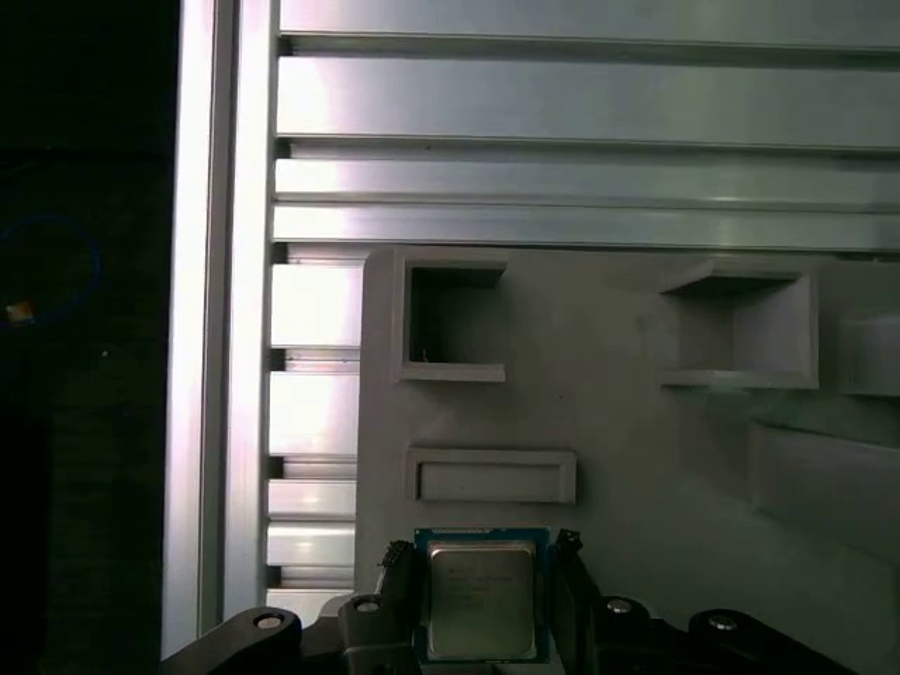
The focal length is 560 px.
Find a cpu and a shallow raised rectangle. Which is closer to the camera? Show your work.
Cpu: at (483, 605), depth: about 15.0 cm
Shallow raised rectangle: at (491, 474), depth: about 19.0 cm
Comparison: 15.0 < 19.0
Closer to the camera: cpu
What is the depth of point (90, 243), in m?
1.051
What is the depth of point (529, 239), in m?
0.210
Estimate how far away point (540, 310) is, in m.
0.203
